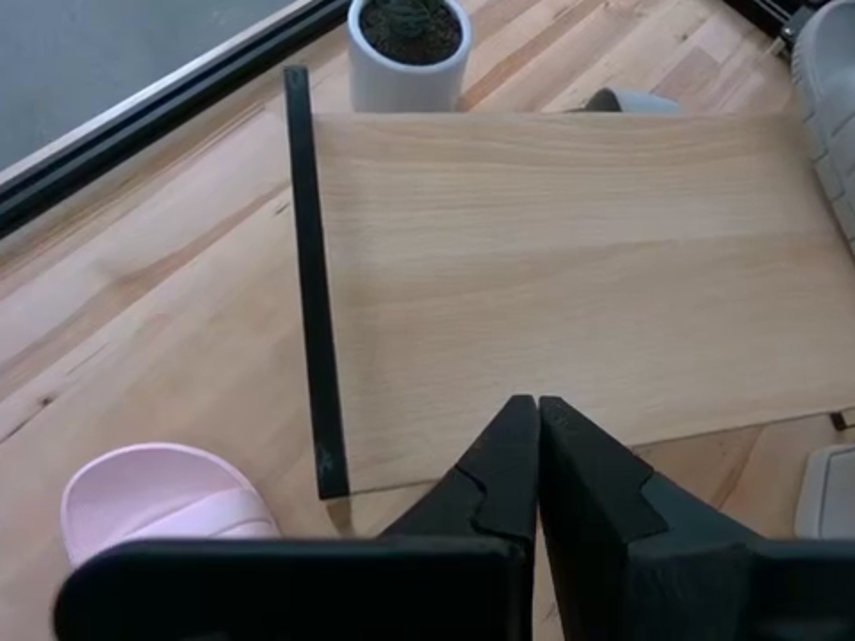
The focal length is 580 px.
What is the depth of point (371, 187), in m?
0.293
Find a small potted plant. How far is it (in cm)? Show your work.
Location: (412, 34)
Endpoints: (351, 56), (467, 56)
Size in the image = 467 − 351 = 116 px
Real size ≈ 8.7 cm
Depth = focal length × real size / size in the image = 580 × 8.7 / 116 = 43.5 cm
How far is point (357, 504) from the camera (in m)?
0.372
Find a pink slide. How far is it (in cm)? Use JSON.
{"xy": [159, 490], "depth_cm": 33.3}
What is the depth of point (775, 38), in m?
0.634
